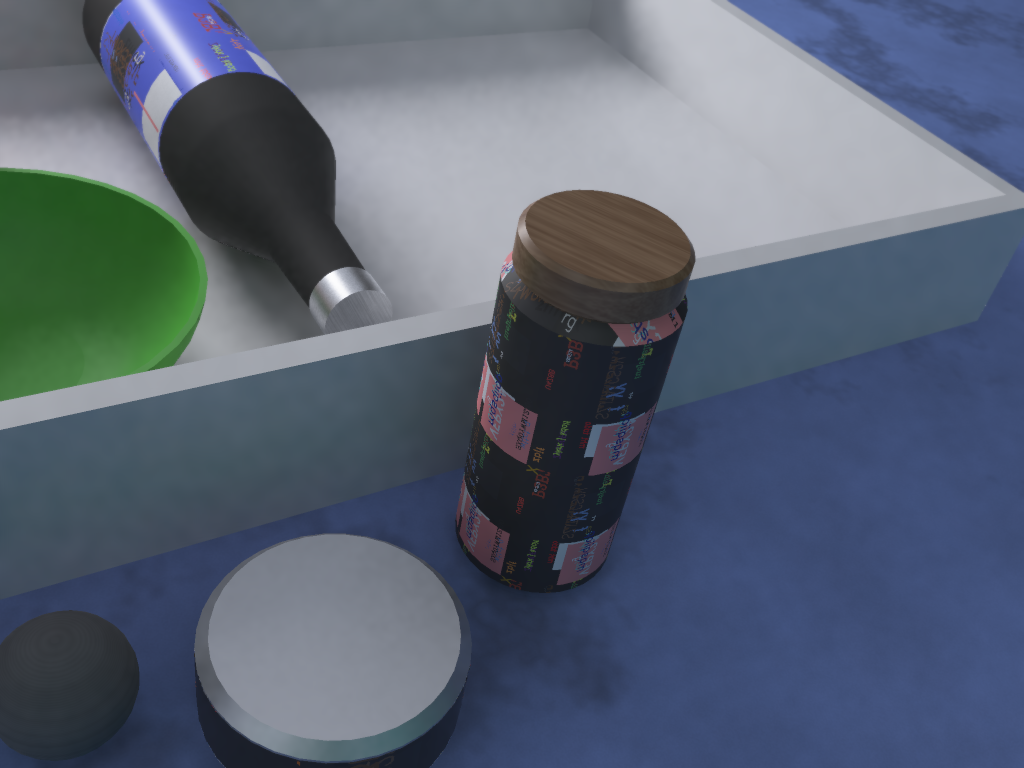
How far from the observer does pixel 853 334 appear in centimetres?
53.8

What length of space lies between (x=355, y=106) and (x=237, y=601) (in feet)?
1.350

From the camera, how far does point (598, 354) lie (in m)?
0.322

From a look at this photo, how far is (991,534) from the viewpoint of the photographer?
0.465m

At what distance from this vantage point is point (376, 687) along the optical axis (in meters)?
0.318

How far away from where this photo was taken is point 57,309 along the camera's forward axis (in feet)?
1.536

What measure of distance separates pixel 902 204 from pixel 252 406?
0.409 m

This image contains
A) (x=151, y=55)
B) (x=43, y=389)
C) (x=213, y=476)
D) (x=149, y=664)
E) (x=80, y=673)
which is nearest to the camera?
(x=80, y=673)

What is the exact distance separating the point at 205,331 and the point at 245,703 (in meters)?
0.216

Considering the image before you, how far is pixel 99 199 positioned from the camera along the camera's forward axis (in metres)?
0.473

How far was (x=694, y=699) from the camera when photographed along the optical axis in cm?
37.5

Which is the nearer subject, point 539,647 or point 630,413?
point 630,413

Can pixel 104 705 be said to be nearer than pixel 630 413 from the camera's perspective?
Yes

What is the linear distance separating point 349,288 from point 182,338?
69 mm

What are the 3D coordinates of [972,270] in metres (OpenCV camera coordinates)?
(0.239, -0.059, 0.558)

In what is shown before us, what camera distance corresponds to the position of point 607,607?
15.77 inches

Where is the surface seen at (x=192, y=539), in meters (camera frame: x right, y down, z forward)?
(-0.116, 0.056, 0.390)
